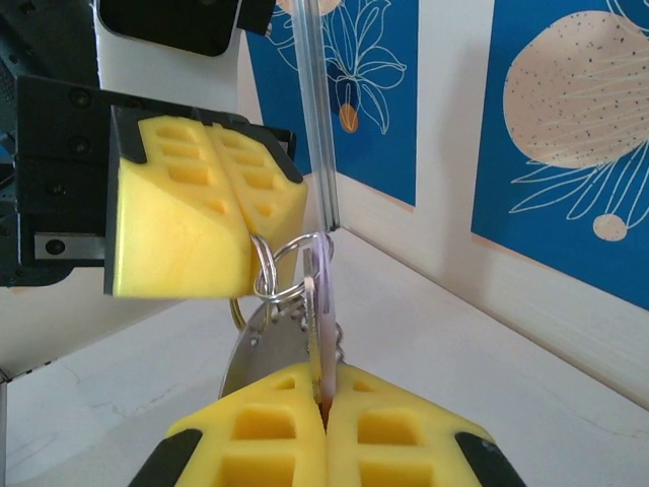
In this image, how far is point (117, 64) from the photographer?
0.459 ft

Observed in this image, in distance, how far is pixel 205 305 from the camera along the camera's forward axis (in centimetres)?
76.7

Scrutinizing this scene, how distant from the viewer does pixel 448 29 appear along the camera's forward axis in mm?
545

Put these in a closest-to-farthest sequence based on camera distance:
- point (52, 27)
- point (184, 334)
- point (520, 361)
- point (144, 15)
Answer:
1. point (144, 15)
2. point (52, 27)
3. point (520, 361)
4. point (184, 334)

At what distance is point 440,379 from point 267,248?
1.813 ft

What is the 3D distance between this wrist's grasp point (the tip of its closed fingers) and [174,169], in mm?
66

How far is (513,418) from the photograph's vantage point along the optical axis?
510mm

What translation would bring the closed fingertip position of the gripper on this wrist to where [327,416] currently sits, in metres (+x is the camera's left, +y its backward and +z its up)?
(0.001, 0.024, 0.003)

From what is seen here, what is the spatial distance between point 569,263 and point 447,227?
0.207 m

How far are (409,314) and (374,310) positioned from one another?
60 mm

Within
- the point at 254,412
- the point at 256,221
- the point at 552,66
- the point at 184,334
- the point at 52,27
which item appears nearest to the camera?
the point at 254,412

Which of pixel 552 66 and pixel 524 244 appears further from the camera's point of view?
pixel 524 244

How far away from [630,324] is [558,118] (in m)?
0.271

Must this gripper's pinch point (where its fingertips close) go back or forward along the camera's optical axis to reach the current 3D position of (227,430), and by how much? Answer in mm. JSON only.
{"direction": "back", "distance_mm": 30}

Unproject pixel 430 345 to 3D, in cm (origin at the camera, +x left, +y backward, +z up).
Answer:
(-17.1, -62.9, -16.1)

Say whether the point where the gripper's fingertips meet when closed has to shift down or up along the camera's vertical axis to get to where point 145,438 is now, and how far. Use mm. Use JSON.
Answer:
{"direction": "down", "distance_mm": 235}

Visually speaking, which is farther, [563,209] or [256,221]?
[563,209]

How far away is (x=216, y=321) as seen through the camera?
72.8 centimetres

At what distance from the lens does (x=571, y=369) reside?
0.561 meters

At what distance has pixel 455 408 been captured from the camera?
0.532 metres

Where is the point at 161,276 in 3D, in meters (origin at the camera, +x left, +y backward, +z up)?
(0.038, -0.093, -0.008)

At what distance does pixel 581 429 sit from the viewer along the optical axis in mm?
489

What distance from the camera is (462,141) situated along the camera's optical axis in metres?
0.598

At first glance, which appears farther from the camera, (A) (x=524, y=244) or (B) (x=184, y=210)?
(A) (x=524, y=244)

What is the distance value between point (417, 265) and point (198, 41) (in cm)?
71.2

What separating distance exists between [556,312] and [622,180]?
0.218 m

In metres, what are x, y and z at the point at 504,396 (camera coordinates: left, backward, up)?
(-0.248, -0.539, -0.208)
